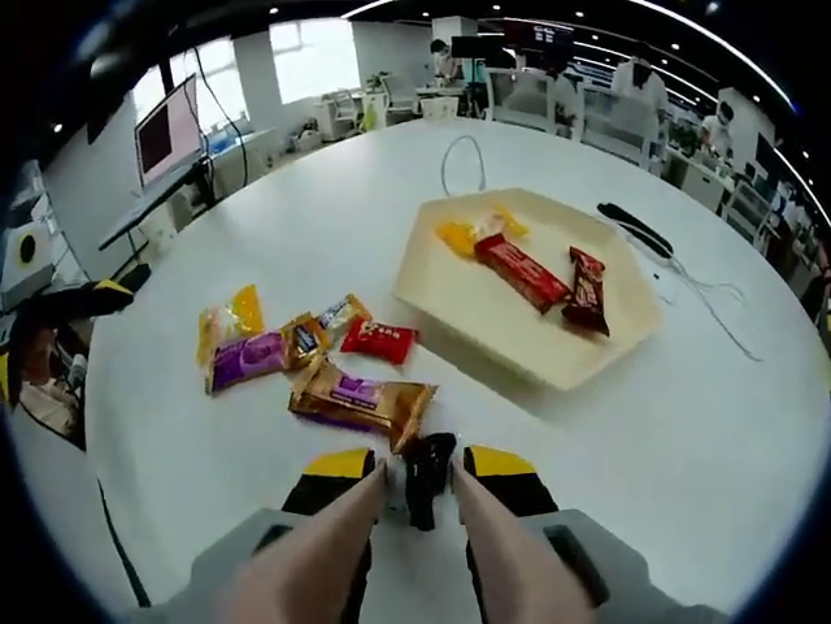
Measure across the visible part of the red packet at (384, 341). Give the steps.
True span ≈ 4.0 cm
Edge pixels: (348, 333), (409, 348)
Span in the image = √((409 - 348)² + (348 - 333)²) = 63 px
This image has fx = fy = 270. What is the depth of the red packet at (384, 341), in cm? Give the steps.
Distance from the camera = focal length × true span / span in the image = 270 × 4.0 / 63 = 17.1 cm
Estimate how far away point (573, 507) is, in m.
0.104
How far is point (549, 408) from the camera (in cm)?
14.3
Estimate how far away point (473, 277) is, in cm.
20.8
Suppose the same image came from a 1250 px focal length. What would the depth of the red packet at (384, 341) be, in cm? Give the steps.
Distance from the camera = focal length × true span / span in the image = 1250 × 4.0 / 63 = 79.4 cm
